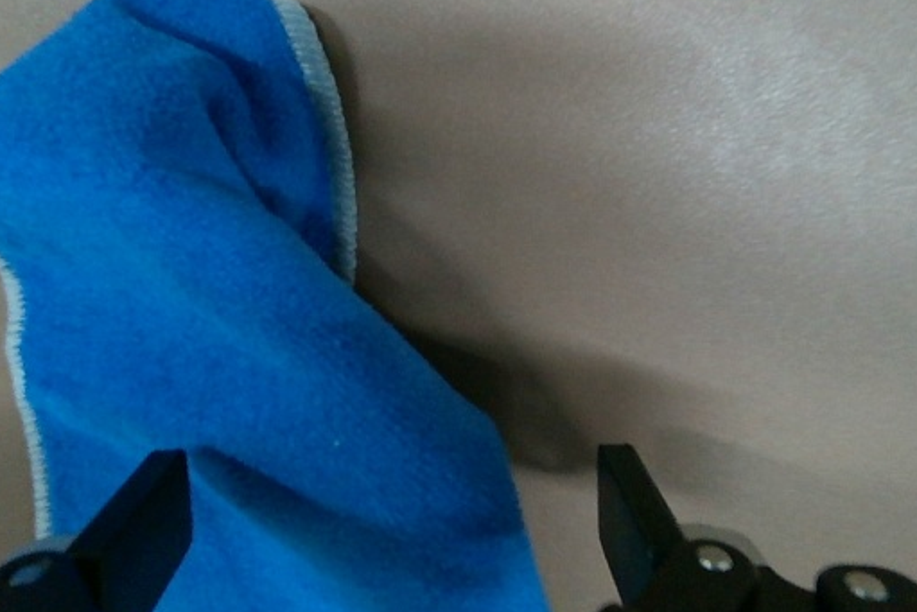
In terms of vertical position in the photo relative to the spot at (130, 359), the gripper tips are further down.
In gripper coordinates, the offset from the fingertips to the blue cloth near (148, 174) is 4.4 centimetres to the left, 6.9 centimetres up and 2.8 centimetres back.
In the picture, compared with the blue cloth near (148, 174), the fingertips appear lower.
